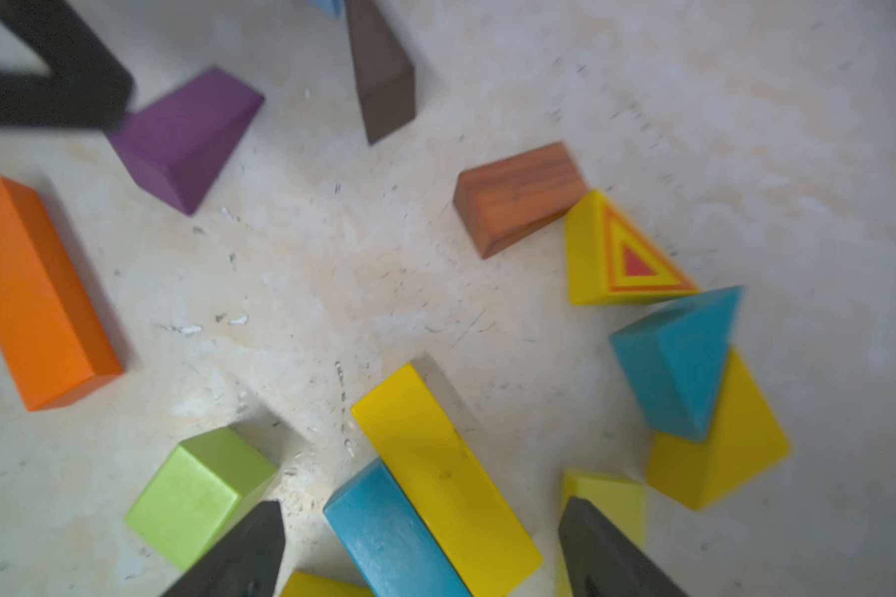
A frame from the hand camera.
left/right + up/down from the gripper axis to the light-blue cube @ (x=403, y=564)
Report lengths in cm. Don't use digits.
Left by one centimetre; down by five centimetres.

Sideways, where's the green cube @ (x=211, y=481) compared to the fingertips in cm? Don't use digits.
Left by seven centimetres.

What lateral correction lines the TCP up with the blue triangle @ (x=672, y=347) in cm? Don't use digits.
Right by nine centimetres.

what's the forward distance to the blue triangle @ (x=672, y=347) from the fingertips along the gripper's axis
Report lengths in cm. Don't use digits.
Four centimetres.

